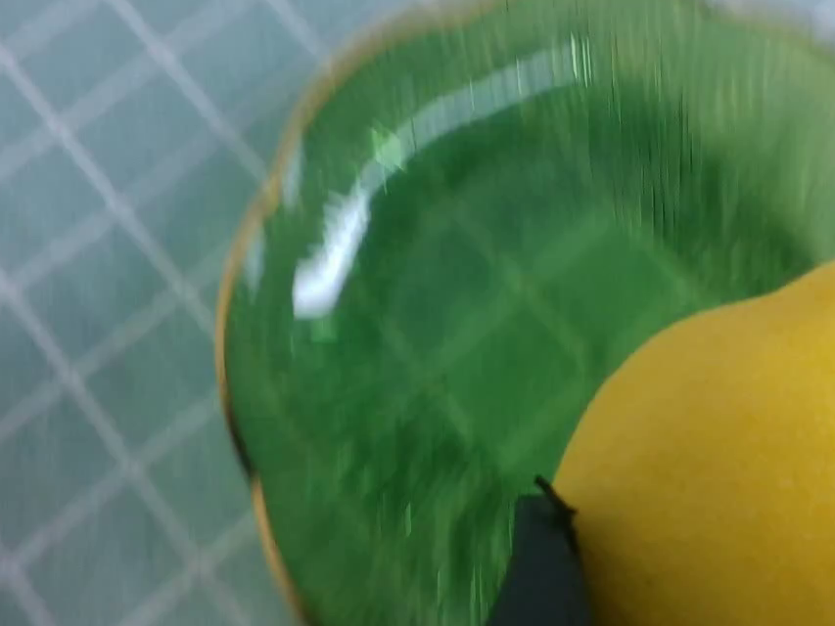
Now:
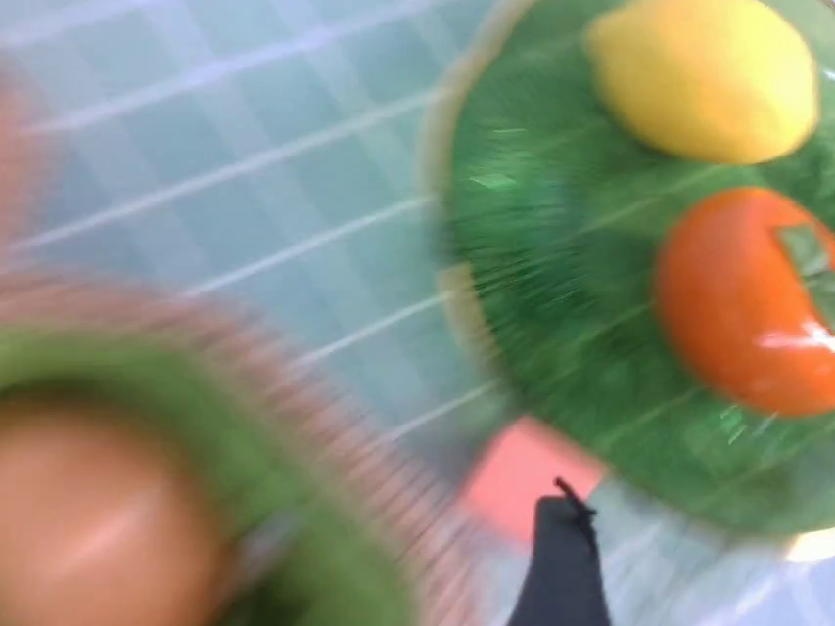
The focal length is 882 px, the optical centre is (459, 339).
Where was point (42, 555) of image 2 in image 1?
out of view
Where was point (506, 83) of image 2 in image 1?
[291, 223]
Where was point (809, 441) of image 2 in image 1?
hidden
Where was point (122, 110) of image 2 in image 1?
out of view
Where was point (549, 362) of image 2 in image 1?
[420, 525]
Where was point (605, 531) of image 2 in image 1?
out of view
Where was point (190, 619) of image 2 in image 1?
out of view
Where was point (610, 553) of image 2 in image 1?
out of view
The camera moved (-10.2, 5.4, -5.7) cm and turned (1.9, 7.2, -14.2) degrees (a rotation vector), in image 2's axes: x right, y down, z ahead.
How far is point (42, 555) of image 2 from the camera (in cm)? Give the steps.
Match in image 1: out of view, so can't triangulate
Estimated depth ~ 21.8 cm
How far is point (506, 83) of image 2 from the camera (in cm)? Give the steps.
Match in image 1: (291, 223)
Lens distortion: small
With the camera's turn undone = (291, 223) rotated by (-1.9, -7.2, 14.2) degrees = (206, 197)
Parallax in x = 206 - 506 = -300 px
Pixels from centre = 206 - 459 = -253 px
Depth = (focal length * move right - pixels from centre * move ahead) / parallax = (882 * (-10.2) - (-253) * (-5.7)) / (-300) = (-8996.4 - 1442.1) / (-300) = -10438.5 / (-300) = 34.8 cm
